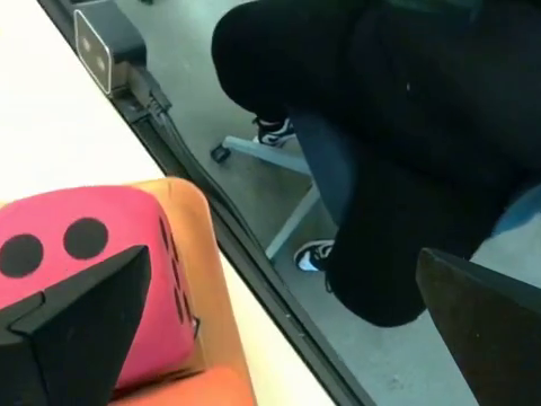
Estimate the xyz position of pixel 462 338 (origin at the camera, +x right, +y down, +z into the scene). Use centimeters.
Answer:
(4.6, 3.3, 9.0)

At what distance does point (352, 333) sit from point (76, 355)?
1.188m

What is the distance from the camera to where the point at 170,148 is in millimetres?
262

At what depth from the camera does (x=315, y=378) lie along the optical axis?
0.240 metres

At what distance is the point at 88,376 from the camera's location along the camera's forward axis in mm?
74

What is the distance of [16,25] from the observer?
0.262 m

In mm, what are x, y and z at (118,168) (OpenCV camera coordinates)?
(-106, -24, 249)

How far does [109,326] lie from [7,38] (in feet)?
0.909

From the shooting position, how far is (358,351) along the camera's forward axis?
114.2 cm

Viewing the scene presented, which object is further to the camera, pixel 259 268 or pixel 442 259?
pixel 259 268

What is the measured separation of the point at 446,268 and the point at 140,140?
229mm

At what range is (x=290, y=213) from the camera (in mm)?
1192

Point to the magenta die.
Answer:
[58, 241]

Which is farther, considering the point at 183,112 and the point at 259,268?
the point at 183,112

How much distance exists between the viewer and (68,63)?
26.5 cm

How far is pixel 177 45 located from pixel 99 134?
1.140 meters

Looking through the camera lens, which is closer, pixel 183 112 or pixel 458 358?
pixel 458 358

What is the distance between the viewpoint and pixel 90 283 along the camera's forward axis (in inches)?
3.06
